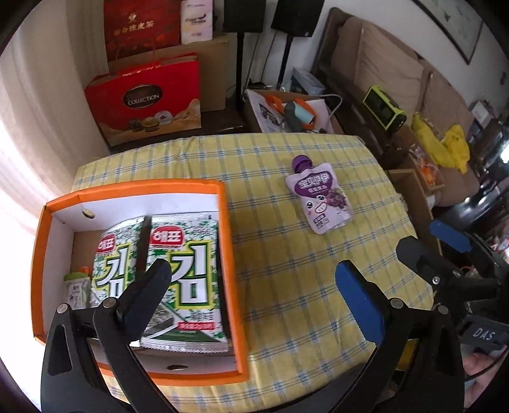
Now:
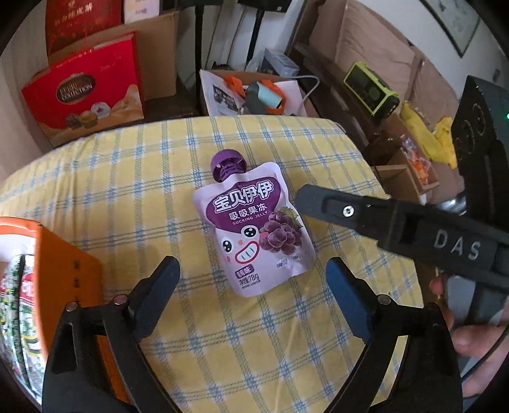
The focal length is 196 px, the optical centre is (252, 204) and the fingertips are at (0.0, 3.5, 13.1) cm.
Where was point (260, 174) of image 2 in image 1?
[321, 169]
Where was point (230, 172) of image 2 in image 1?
[304, 168]
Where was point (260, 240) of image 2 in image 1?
[327, 201]
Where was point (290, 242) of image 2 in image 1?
[341, 203]
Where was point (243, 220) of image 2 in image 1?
[316, 192]
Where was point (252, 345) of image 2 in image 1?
[323, 266]
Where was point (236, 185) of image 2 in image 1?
[310, 174]
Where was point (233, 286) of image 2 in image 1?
[312, 228]
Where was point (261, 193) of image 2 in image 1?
[322, 179]
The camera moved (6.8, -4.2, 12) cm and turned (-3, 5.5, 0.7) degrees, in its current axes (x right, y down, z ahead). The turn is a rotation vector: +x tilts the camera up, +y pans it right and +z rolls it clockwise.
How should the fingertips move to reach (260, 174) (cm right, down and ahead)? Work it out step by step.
Same point in image 1: (321, 169)
Lens distortion: too large to triangulate
Depth ≈ 16.5 cm
Right of the camera = (x − centre x) × depth ÷ focal length = (260 − 252) × 16.5 ÷ 196 = 0.7 cm
Down from the camera = (y − centre y) × depth ÷ focal length = (174 − 204) × 16.5 ÷ 196 = -2.5 cm
From the fingertips = (right, down, depth) − fingertips = (0.7, -2.5, 16.5) − (0.0, 3.5, 13.1) = (0.7, -6.0, 3.4) cm
Between the fingers? no
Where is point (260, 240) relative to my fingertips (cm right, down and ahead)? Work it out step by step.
Same point in image 1: (327, 201)
Lens distortion: small
With the camera's turn undone = (327, 201) rotated by (3, -5.5, -0.7) degrees = (306, 190)
Parallax in y = 190 − 240 = -50 px
Pixels from centre = 190 − 204 = -14 px
Depth = (focal length × move down − pixels from centre × move ahead) ÷ parallax = (196 × (-4.2) − (-14) × 12) ÷ (-50) = (-823.2 − (-168)) ÷ (-50) = -655.2 ÷ (-50) = 13.1 cm
Right of the camera = (x − centre x) × depth ÷ focal length = (260 − 252) × 13.1 ÷ 196 = 0.5 cm
Down from the camera = (y − centre y) × depth ÷ focal length = (240 − 204) × 13.1 ÷ 196 = 2.4 cm
From the fingertips = (right, down, depth) − fingertips = (0.5, 2.4, 13.1) − (0.0, 3.5, 13.1) = (0.5, -1.1, 0.0) cm
Between the fingers? maybe
